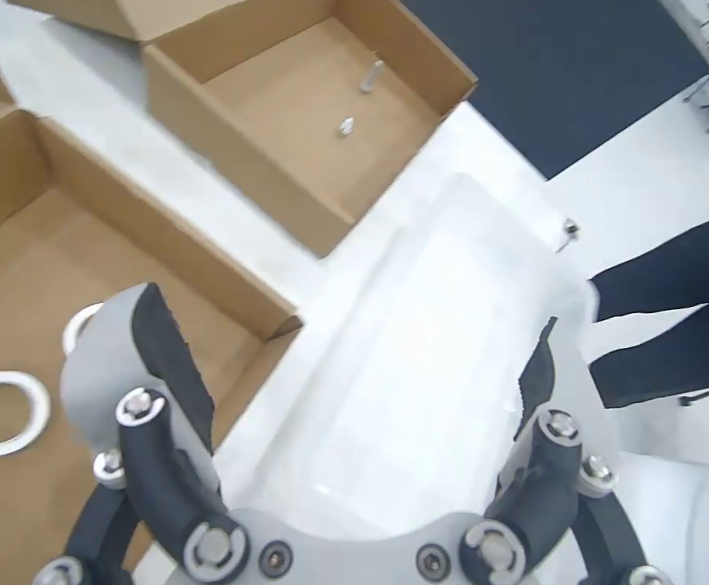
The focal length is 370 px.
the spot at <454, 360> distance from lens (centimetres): 38.6
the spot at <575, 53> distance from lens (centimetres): 90.7
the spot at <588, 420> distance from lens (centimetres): 8.6
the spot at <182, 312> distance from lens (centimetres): 28.2
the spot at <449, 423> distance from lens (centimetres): 35.7
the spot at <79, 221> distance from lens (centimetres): 27.2
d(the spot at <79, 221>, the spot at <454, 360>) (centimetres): 35.4
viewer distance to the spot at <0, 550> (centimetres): 19.0
